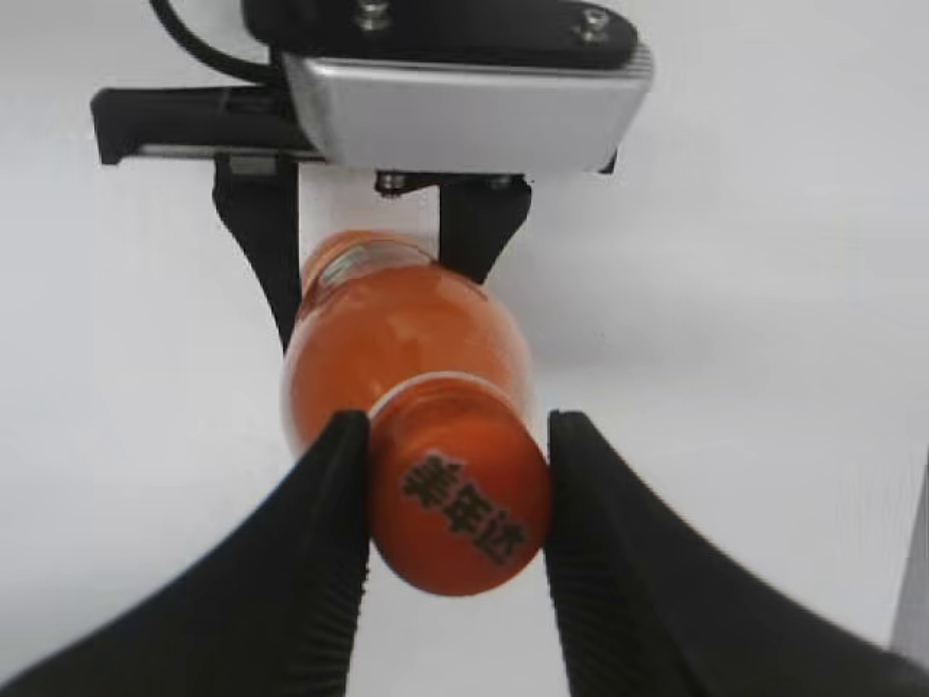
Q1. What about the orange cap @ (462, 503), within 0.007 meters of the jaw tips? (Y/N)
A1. N

